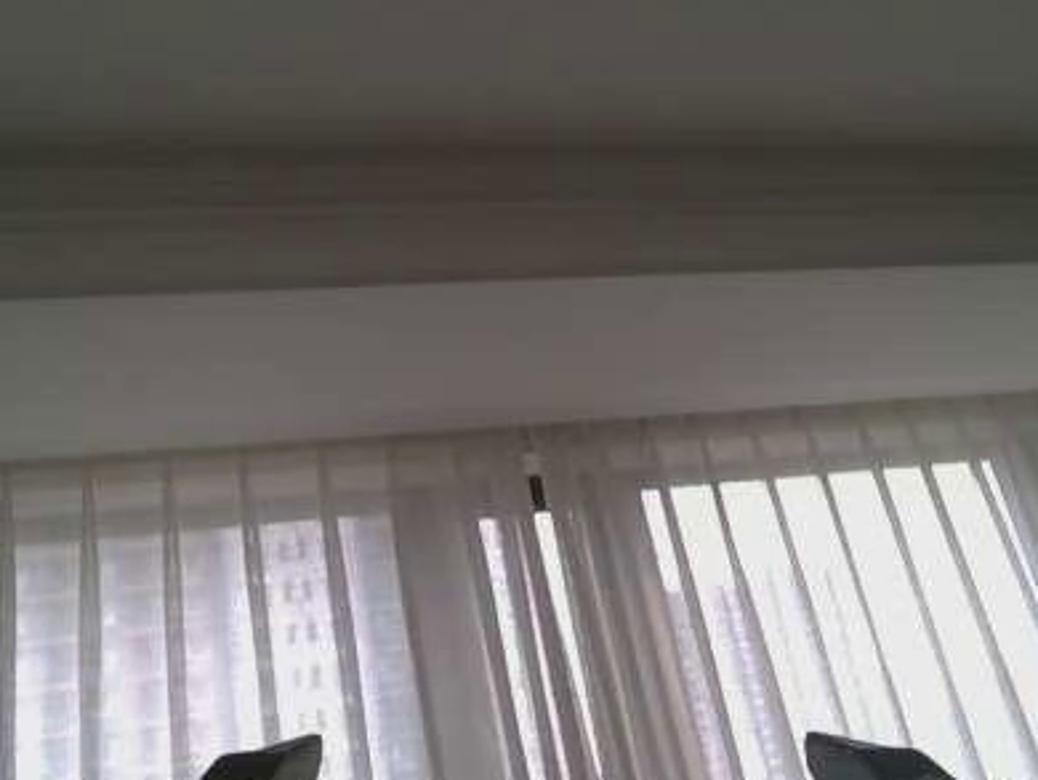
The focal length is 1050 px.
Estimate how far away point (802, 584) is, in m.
2.912
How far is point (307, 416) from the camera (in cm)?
246.7
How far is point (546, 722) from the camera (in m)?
2.602
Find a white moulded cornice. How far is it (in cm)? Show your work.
Pixel: (512, 195)
Edge pixels: (508, 150), (508, 278)
Apparent size = 278 - 150 = 128 px
Physical size ≈ 25.9 cm
Depth = focal length × physical size / apparent size = 1050 × 25.9 / 128 = 212.5 cm
